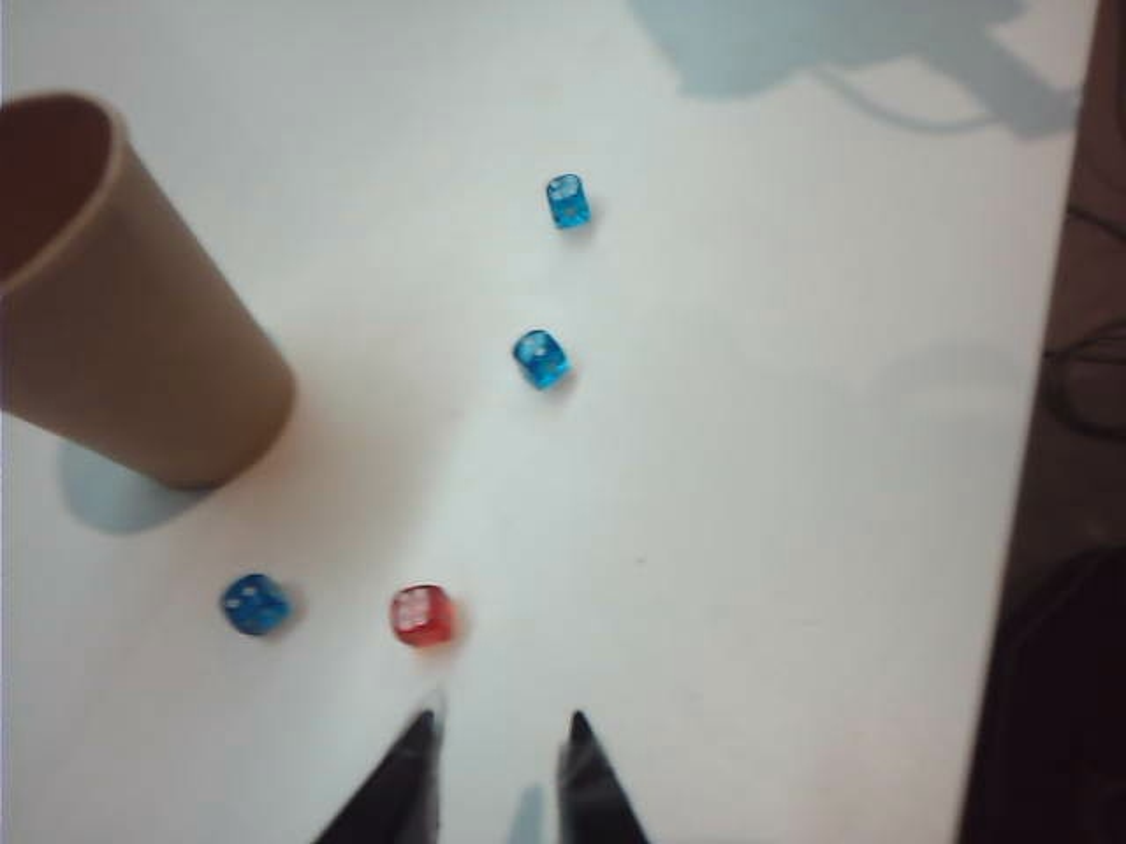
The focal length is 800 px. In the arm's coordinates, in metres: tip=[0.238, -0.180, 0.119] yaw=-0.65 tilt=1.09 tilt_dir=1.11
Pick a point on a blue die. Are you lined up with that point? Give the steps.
Blue die: at (257, 605)
Where the gripper would land if lowered vertically: (667, 821)
Offset right in the image ≈ -0.100 m
Offset up in the image ≈ 0.049 m
Image right, in the arm's axes = (cos(yaw), sin(yaw)) = (cos(-0.65), sin(-0.65)) = (0.796, -0.605)
Image up, in the arm's axes = (-sin(yaw), cos(yaw)) = (0.605, 0.796)
Move = offset right × image right + offset up × image up = -0.100 × (0.796, -0.605) + 0.049 × (0.605, 0.796) = (-0.050, 0.100) m
Goal = tip + move = (0.238, -0.180) + (-0.050, 0.100) = (0.188, -0.080) m
Distance to move = √((-0.050)² + 0.100²) = 0.112 m
Lined up (within 0.02 m)? 0.112 ≥ 0.02, so no
